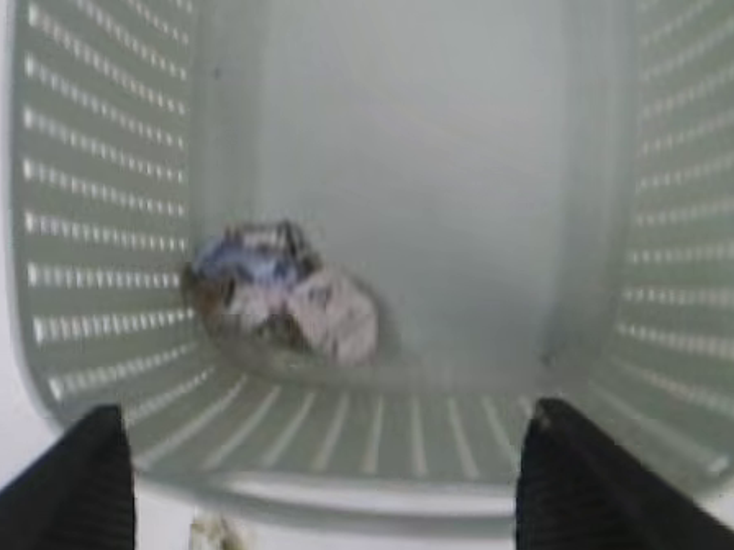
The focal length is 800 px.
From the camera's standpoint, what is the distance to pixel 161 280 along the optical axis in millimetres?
216

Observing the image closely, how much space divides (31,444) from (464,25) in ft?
0.59

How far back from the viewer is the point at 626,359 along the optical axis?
0.21 metres

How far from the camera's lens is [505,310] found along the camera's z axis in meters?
0.23

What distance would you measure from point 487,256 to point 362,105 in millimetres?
58

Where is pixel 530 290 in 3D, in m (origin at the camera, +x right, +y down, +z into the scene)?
(0.047, 0.004, 0.234)

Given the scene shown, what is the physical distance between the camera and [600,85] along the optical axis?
0.24 metres

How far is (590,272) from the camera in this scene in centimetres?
23.3

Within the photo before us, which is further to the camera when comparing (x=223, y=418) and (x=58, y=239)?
(x=223, y=418)

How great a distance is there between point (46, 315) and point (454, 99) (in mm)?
134

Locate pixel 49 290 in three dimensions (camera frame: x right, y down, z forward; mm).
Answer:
(-65, 3, 163)

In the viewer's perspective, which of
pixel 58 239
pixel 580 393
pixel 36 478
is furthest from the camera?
pixel 580 393

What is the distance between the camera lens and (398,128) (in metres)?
0.24

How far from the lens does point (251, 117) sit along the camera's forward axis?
0.793 ft

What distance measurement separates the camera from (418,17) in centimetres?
24.1

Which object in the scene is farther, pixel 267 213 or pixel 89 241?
pixel 267 213

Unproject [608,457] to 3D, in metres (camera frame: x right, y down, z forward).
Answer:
(0.029, 0.022, 0.100)

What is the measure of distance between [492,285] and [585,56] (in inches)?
2.84

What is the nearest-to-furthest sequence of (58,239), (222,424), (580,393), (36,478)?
(36,478) < (58,239) < (222,424) < (580,393)

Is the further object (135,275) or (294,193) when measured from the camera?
(294,193)

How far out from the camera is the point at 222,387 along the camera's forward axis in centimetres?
21.6

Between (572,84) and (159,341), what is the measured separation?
0.453ft

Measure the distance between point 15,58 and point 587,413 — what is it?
0.16 m
